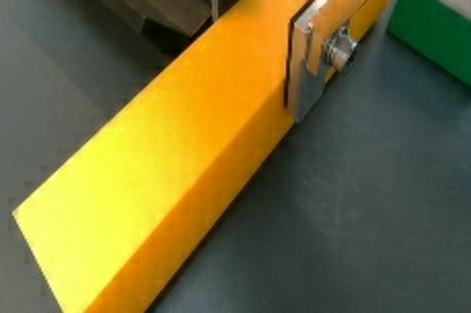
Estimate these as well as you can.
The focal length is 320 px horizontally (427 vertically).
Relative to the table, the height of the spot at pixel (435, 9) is 1 inch.
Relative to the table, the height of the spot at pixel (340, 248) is 0 inches.
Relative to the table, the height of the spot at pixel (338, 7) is 3 inches.
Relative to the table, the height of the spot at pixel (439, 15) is 1 inch.
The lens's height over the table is 6 inches.
